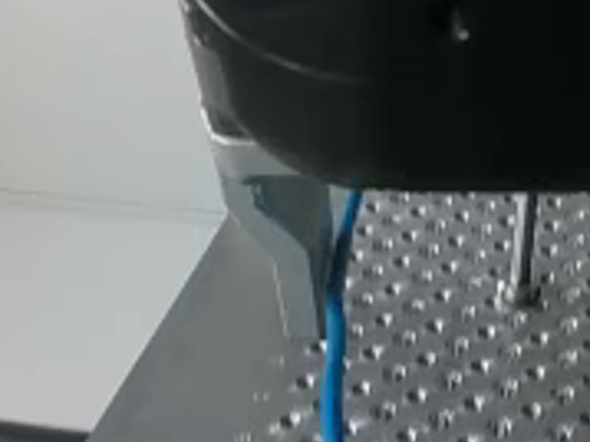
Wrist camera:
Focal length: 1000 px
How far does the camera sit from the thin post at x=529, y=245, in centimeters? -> 37.5 centimeters
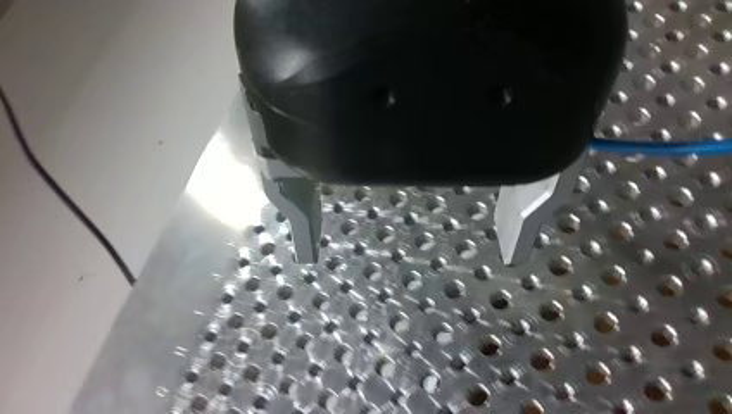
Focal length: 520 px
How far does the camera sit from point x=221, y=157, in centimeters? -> 31.6 centimeters
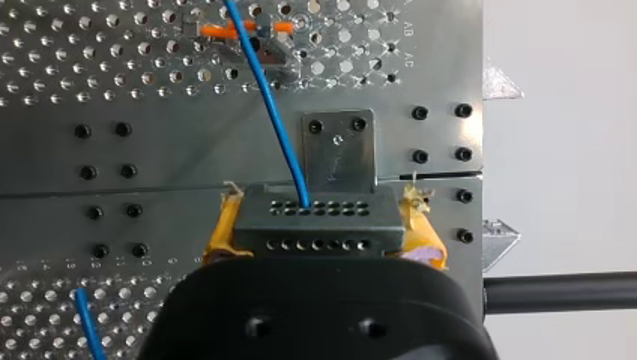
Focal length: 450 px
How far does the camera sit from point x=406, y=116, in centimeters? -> 31.8 centimeters
